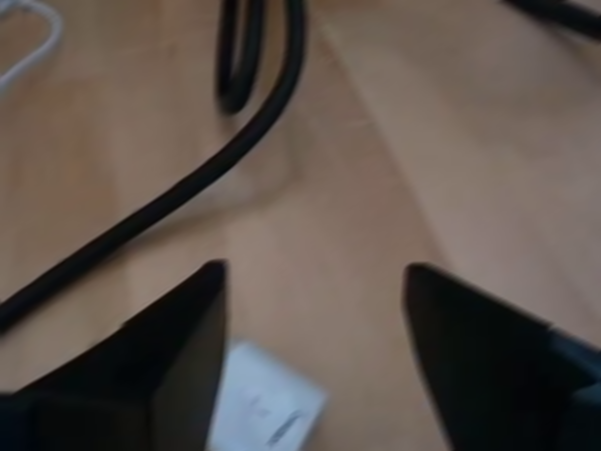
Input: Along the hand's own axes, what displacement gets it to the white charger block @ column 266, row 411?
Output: Left by 1.0 cm / down by 5.4 cm / forward by 2.2 cm.
